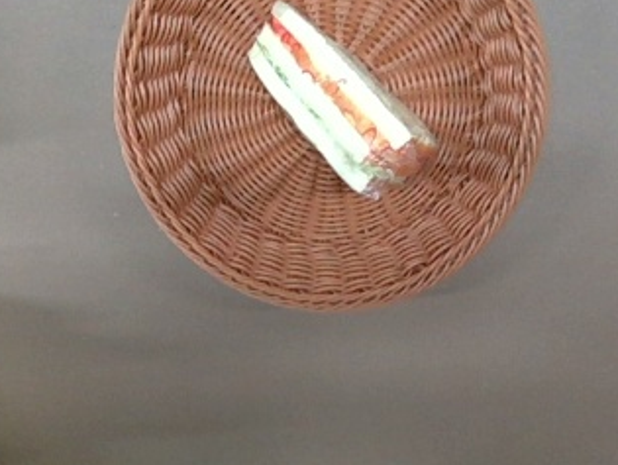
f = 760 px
Of the basket at x=201, y=134 and the sandwich at x=338, y=104, the camera is closer to the sandwich.
Point x=32, y=358 lies at roughly 65.1 cm from the camera.
Point x=132, y=426 is at a depth of 66.6 cm.
Looking through the camera, point x=205, y=297 is about 62.9 cm away.
The 3D distance between point x=389, y=316 and the sandwich at x=338, y=104 comes to 21.3 cm.
Point x=234, y=101 has a depth from the camera of 57.3 cm.
In camera coordinates, point x=24, y=228 has a depth of 61.8 cm.
From where the picture was taken, point x=93, y=344 is about 64.5 cm away.
